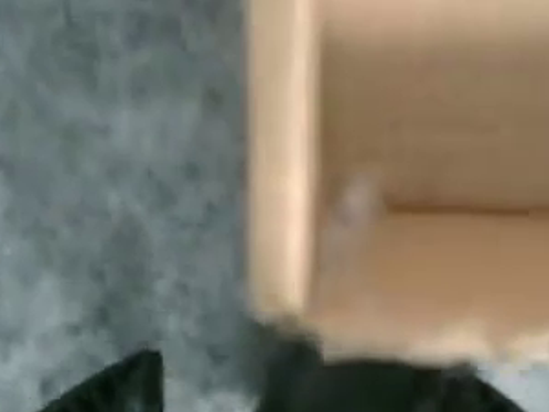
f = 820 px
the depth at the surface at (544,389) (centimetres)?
Approximately 11.5 centimetres.

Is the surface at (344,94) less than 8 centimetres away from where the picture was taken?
Nope.

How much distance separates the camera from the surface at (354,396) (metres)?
Approximately 0.102 metres.

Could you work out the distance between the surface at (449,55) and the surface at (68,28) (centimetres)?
Approximately 5.0 centimetres.

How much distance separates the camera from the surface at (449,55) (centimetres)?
Approximately 10.6 centimetres.

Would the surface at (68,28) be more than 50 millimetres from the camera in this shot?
Yep.

